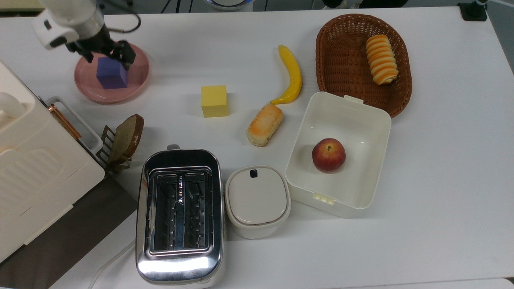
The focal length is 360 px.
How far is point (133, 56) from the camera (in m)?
0.825
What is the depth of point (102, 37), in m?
0.735
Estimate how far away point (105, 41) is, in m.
0.754
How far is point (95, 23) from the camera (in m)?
0.686
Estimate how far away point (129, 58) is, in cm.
80.6
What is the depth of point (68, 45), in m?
0.801
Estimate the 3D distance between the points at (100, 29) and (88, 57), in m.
0.153
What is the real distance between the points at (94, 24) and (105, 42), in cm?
7.2
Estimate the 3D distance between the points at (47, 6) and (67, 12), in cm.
3.1
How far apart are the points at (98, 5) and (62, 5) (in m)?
0.109
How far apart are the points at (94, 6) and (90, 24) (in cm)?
3.4
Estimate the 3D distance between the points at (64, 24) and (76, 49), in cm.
18.2
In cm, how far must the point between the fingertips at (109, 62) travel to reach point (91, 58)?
4.3
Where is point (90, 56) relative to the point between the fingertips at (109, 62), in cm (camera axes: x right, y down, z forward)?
-4.1, -1.3, -0.9
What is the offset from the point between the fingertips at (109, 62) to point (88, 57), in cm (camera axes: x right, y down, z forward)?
-4.2, -1.0, -1.7
